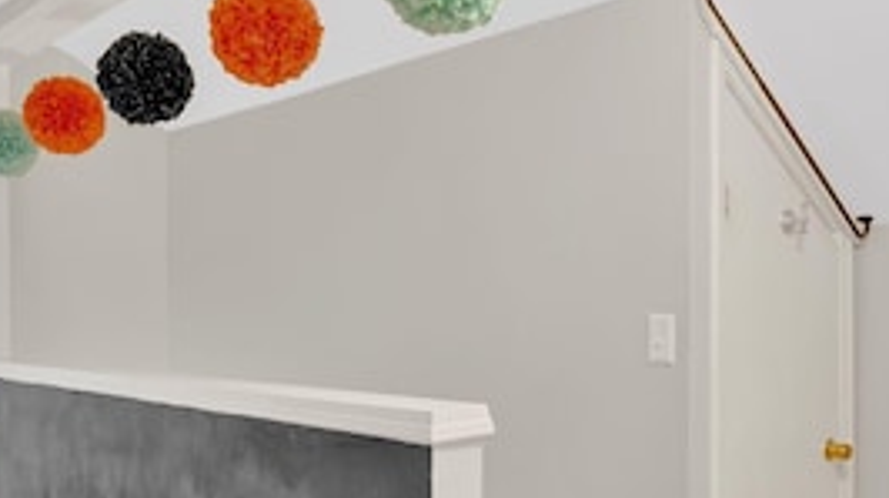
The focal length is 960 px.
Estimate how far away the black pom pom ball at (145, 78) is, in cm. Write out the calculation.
Edges: (94, 78), (195, 78)
True span ≈ 25.2 cm
Apparent span = 195 − 94 = 101 px
Distance from the camera = focal length × true span / apparent span = 960 × 25.2 / 101 = 239.5 cm
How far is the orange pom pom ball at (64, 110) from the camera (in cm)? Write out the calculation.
Edges: (21, 115), (107, 115)
True span ≈ 25.0 cm
Apparent span = 107 − 21 = 86 px
Distance from the camera = focal length × true span / apparent span = 960 × 25.0 / 86 = 279.1 cm
